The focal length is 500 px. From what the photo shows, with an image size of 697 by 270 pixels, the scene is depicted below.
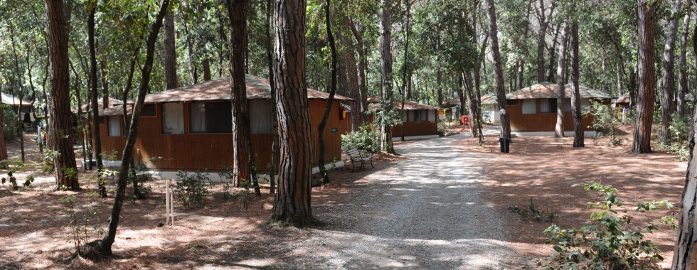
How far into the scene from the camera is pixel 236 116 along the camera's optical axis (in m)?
11.3

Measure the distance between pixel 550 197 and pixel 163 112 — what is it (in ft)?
33.1

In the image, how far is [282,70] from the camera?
23.8 ft

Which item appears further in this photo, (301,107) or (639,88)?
(639,88)

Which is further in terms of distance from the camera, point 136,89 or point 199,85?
point 136,89

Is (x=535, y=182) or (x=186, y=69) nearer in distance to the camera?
(x=535, y=182)

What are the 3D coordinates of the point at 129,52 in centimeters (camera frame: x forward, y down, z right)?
(752, -124, -330)

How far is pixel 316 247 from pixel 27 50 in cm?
2069

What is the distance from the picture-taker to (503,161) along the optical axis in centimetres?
1595

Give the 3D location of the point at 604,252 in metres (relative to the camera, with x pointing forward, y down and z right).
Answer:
(4.95, 1.17, 2.55)

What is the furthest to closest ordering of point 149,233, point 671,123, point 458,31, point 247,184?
point 458,31, point 671,123, point 247,184, point 149,233

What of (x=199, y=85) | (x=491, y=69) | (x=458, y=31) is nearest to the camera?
(x=199, y=85)

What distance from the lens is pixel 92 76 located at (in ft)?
32.8

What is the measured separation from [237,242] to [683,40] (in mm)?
21930

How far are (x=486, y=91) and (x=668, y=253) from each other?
54.7 m

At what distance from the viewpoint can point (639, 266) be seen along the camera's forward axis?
16.4 ft

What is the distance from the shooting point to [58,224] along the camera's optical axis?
7.79m

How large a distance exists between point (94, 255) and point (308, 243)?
247 cm

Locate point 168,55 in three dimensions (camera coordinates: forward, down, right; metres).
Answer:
(18.08, -2.88, -6.54)

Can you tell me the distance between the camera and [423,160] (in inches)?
666

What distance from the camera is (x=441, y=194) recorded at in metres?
10.3

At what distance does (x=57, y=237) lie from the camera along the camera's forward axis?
266 inches

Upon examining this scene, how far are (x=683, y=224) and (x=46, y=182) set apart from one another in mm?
13769
